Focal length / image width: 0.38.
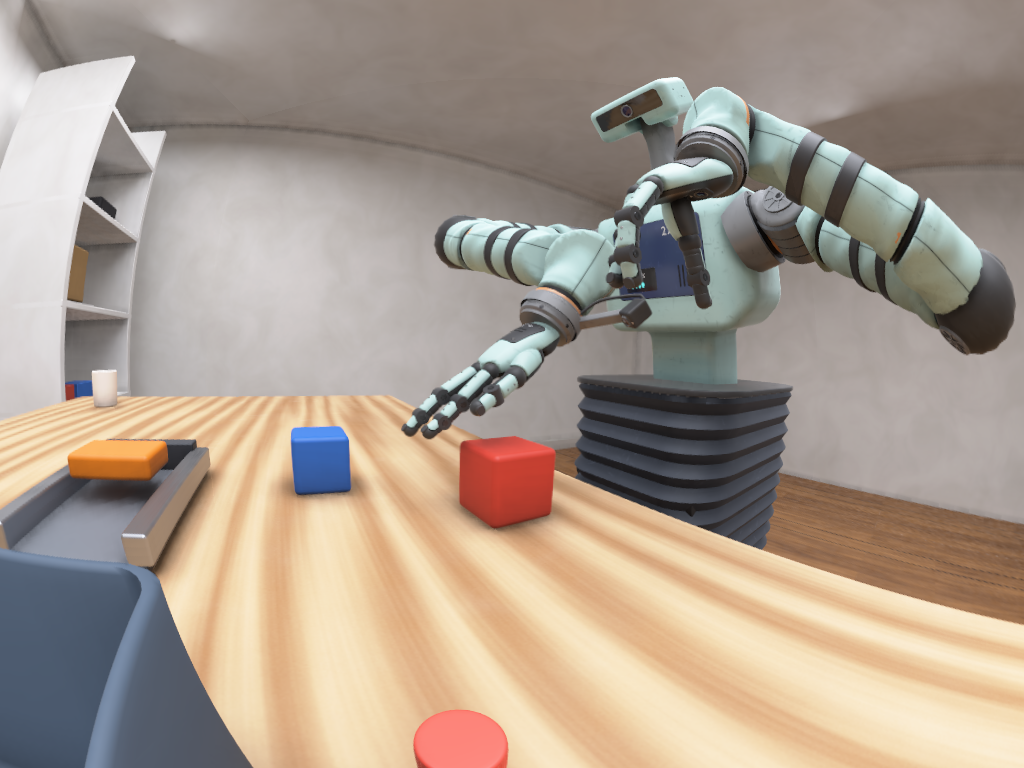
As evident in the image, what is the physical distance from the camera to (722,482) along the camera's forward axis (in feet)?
1.641

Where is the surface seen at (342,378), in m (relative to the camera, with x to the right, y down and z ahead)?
(-1.247, -0.040, 2.682)

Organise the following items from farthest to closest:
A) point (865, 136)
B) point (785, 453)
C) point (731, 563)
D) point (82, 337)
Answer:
point (785, 453) > point (865, 136) > point (82, 337) > point (731, 563)

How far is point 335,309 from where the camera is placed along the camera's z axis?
2.606 m

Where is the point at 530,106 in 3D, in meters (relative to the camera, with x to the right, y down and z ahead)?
(0.125, -1.881, 2.176)

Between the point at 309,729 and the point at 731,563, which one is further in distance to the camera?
the point at 731,563

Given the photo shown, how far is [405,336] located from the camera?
291.3cm

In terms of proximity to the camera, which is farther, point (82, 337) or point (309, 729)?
point (82, 337)

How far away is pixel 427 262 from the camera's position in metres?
2.944

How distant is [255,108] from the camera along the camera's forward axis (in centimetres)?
183.3

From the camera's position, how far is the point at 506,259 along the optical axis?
44.5cm

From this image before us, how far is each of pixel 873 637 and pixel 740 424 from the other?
1.382 ft

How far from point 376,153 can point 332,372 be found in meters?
1.769

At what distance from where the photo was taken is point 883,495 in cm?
195.3

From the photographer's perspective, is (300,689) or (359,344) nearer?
(300,689)

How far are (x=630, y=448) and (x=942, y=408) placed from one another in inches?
122.33

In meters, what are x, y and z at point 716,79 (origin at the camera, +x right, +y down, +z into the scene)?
(1.200, -1.787, 1.567)

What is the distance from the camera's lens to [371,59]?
5.249ft

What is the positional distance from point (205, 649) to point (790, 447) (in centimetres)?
367.9

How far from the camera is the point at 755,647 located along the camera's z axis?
0.134 meters

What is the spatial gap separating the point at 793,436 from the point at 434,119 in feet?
12.553

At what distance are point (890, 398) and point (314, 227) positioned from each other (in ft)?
14.862

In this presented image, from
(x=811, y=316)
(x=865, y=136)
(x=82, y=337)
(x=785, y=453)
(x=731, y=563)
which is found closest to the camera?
(x=731, y=563)
